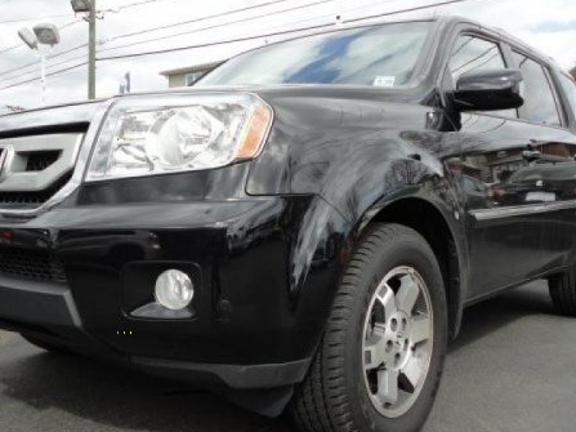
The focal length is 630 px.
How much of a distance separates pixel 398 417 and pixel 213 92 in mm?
1342

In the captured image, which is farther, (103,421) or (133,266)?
(103,421)

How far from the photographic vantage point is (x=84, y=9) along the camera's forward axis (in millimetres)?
20571

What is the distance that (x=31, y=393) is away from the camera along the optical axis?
2875 millimetres

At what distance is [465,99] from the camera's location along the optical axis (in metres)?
2.72

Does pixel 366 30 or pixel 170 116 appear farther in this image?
pixel 366 30

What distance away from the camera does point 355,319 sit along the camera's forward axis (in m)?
2.06

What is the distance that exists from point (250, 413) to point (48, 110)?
1.47 meters

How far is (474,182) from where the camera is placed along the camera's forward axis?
9.43 feet

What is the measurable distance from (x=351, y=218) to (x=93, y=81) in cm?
1959

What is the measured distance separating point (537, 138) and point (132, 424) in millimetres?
2629

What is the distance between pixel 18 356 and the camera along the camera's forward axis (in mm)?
3446

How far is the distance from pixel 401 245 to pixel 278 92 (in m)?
0.71

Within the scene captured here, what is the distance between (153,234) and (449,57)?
5.91ft

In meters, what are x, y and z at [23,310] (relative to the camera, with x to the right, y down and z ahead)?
(-0.87, 0.31, 2.05)

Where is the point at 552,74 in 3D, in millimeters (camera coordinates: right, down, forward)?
(1846, -993, 4390)

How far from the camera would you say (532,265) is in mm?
3593

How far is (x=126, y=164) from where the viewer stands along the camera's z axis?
2.02 meters

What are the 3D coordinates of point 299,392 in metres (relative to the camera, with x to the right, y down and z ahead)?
(0.04, 0.58, 2.08)

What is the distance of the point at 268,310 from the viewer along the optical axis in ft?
6.05

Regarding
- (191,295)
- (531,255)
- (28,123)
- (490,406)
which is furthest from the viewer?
(531,255)

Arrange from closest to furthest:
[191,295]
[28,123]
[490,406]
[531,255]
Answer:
[191,295] → [28,123] → [490,406] → [531,255]

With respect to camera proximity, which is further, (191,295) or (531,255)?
(531,255)
